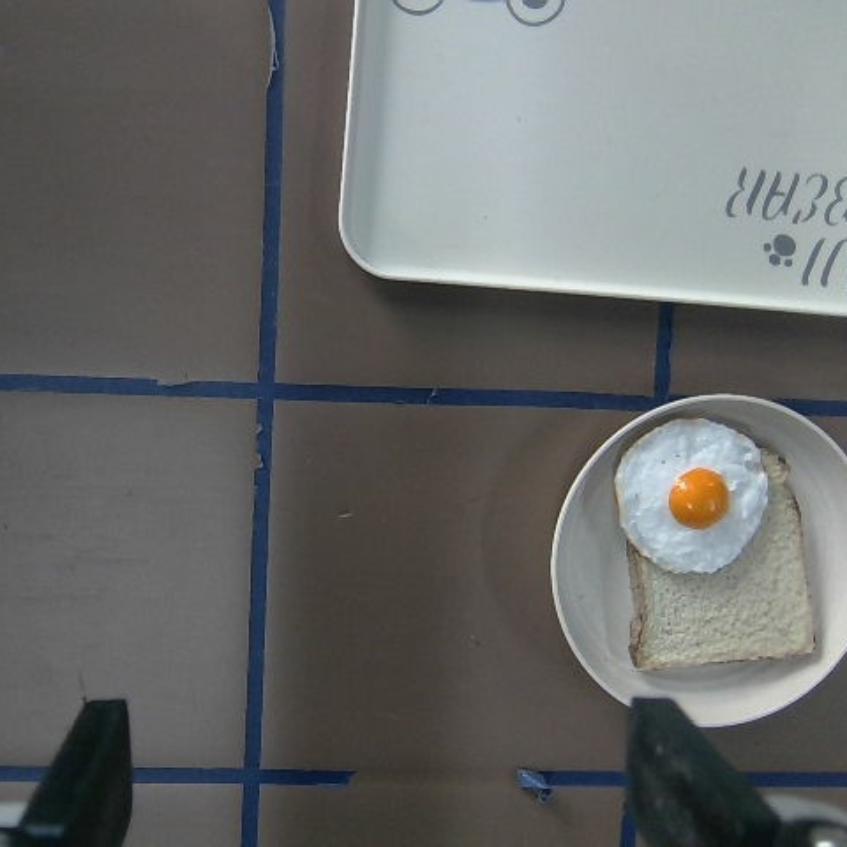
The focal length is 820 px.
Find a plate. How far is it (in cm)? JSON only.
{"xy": [733, 692], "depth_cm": 50.1}
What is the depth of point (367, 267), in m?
0.48
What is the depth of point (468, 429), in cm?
49.7
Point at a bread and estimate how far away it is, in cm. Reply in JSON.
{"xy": [740, 613], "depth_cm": 49.4}
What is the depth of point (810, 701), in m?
0.52
